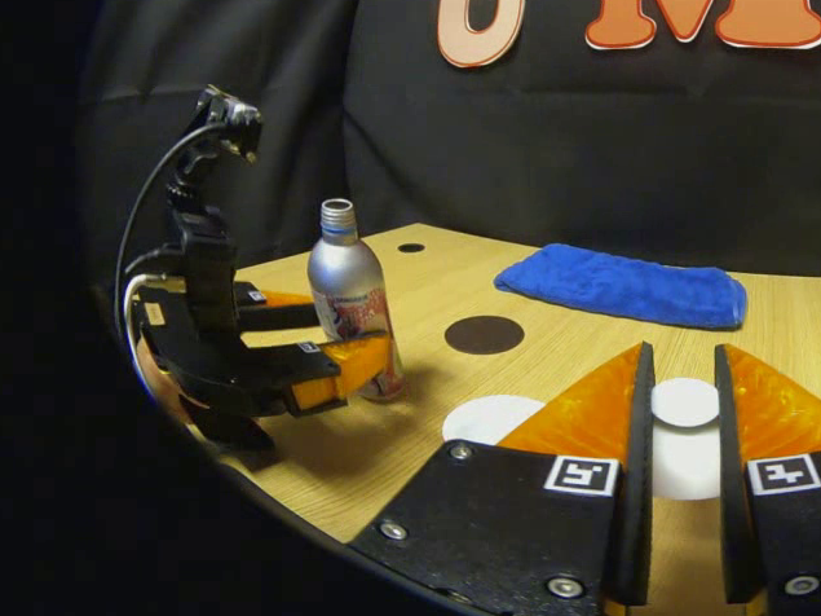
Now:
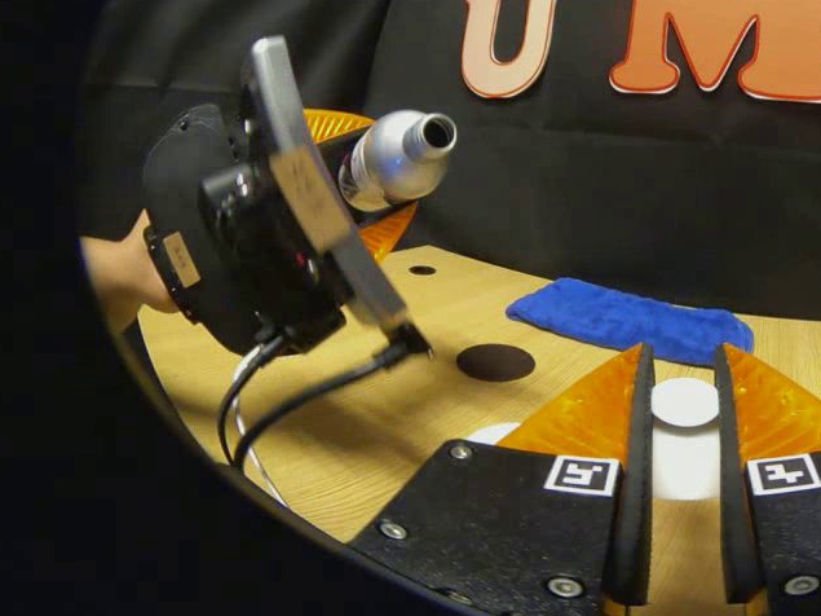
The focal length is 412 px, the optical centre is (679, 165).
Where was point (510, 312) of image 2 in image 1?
[498, 283]
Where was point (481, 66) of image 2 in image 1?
[457, 37]
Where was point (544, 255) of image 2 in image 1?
[530, 222]
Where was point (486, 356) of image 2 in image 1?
[475, 329]
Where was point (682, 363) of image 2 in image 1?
[673, 325]
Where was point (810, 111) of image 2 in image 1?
[790, 59]
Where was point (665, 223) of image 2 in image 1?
[649, 181]
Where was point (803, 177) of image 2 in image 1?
[788, 128]
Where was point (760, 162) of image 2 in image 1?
[743, 113]
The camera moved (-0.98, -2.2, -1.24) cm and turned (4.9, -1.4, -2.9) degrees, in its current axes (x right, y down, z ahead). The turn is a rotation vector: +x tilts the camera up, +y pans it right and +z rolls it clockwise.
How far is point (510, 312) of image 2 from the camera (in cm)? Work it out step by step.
In image 1: (498, 283)
Lens distortion: too large to triangulate
Depth ≈ 52.9 cm
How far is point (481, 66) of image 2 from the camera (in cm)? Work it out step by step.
In image 1: (457, 37)
Lens distortion: too large to triangulate
Depth ≈ 72.6 cm
